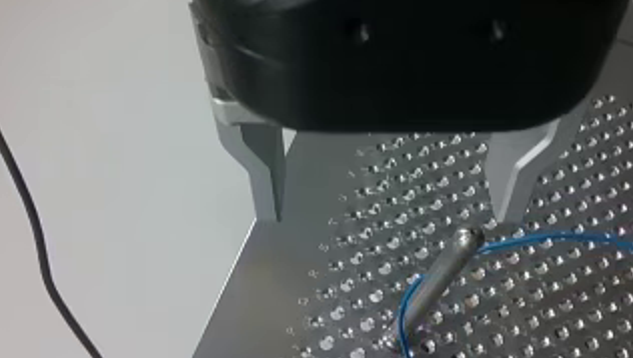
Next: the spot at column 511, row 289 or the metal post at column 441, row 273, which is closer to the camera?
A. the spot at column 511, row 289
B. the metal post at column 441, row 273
B.

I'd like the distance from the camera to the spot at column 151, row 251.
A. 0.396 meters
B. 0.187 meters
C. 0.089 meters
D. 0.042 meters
A.

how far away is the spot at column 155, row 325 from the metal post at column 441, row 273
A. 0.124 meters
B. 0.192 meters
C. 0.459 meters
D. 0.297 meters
B.

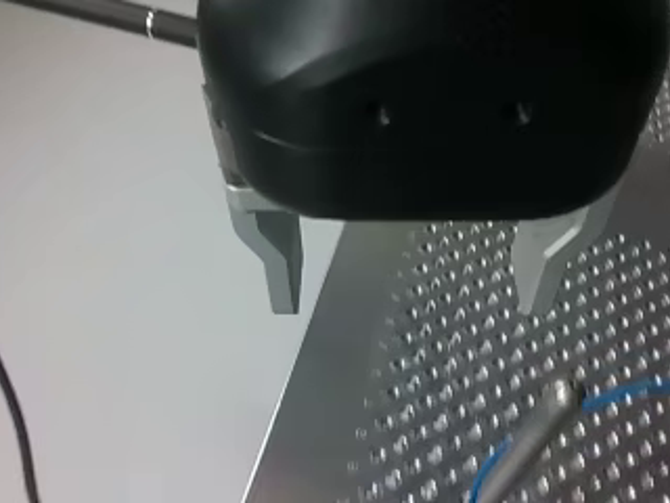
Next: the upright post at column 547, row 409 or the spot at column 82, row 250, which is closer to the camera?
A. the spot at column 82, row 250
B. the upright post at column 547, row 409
B.

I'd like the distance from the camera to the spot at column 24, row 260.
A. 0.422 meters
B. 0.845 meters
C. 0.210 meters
A.

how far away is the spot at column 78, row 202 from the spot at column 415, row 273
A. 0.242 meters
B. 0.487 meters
A.

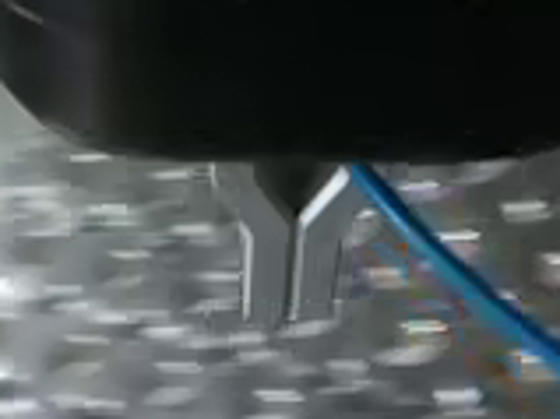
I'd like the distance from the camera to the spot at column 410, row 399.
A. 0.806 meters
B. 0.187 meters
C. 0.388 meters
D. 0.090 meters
B.

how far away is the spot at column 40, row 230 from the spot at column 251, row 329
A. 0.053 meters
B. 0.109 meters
A.

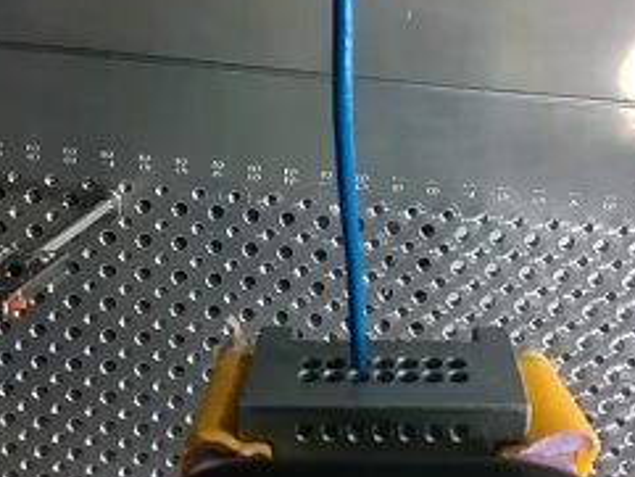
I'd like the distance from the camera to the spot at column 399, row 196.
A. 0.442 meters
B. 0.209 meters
A.

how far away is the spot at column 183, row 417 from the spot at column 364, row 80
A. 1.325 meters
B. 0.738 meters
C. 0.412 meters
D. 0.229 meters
D.

